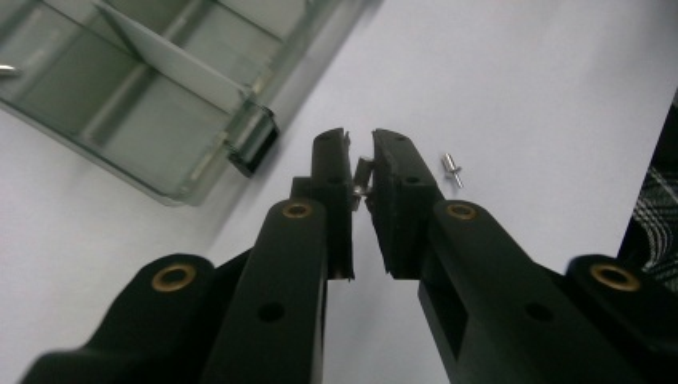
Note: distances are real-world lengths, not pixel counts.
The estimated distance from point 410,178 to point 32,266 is 166 millimetres.
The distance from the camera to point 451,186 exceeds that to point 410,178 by 101 millimetres.
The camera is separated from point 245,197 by 167 millimetres.
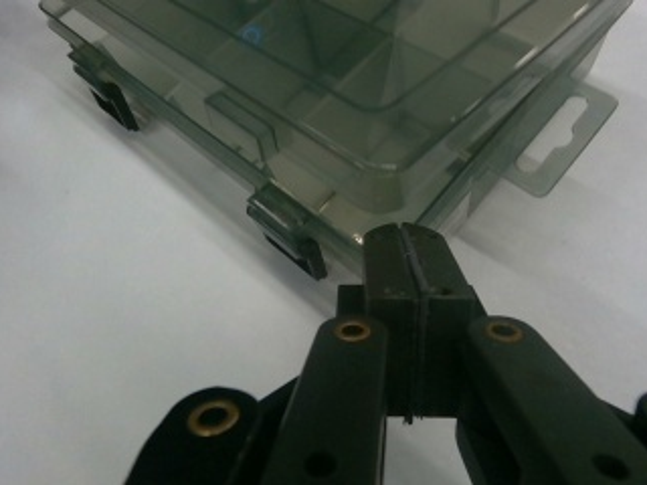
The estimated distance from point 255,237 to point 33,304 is 92 millimetres.
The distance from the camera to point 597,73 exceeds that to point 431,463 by 44 millimetres.
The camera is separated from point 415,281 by 81 millimetres.
